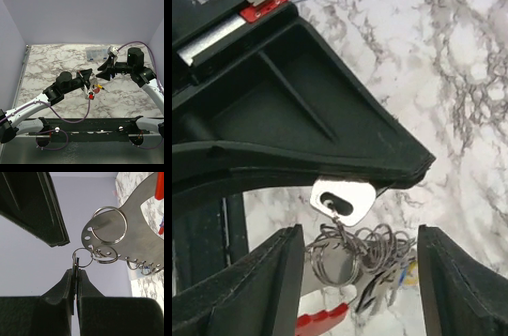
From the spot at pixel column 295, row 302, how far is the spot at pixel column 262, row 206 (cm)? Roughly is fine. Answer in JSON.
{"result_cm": 42}
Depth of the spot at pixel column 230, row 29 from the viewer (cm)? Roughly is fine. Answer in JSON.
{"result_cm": 17}
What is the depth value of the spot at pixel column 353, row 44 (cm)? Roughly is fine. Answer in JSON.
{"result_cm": 65}
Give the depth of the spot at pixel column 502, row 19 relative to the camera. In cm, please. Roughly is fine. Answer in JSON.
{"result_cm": 61}
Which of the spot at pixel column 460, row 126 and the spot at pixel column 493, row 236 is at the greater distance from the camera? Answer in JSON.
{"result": "spot at pixel column 460, row 126"}
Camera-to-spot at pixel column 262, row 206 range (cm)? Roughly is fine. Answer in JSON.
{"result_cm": 55}
